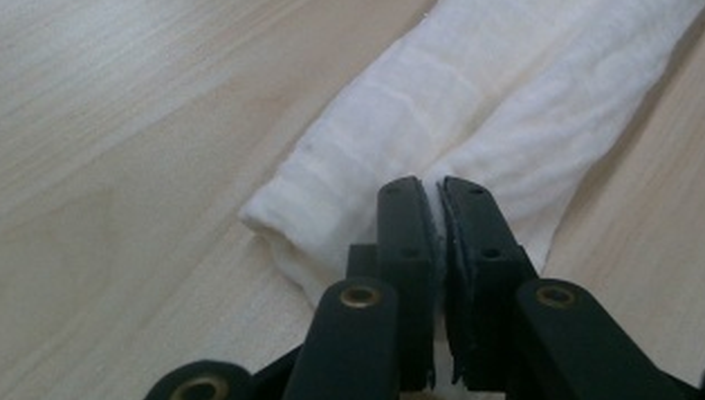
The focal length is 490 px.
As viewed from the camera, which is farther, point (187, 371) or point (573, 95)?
point (573, 95)

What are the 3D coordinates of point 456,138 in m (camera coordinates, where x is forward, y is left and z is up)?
(0.135, -0.029, 0.017)

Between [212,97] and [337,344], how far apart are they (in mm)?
106

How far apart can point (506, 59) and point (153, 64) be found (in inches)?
4.43

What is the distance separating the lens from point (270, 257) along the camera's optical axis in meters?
0.108

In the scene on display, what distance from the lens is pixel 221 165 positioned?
0.447 feet

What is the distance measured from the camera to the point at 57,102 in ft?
0.487

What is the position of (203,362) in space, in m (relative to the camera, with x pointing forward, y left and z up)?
(0.066, 0.019, -0.021)

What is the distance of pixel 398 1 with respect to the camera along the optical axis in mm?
170

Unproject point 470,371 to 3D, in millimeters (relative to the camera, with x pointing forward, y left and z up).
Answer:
(80, -20, -29)

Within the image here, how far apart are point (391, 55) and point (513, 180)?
0.200 feet

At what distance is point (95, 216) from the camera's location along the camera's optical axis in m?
0.129

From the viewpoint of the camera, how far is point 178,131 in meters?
0.142

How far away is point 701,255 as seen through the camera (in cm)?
11.9

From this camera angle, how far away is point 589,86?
0.141m

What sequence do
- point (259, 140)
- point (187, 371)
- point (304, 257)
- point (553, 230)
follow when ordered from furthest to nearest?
point (259, 140), point (553, 230), point (304, 257), point (187, 371)

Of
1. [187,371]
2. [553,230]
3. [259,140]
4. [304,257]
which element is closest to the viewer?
[187,371]

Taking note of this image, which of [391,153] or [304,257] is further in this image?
[391,153]

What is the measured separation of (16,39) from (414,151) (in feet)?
0.440

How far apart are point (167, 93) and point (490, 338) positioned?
4.67 inches

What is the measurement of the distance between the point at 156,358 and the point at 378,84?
92 millimetres

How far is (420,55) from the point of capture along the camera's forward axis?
154 mm
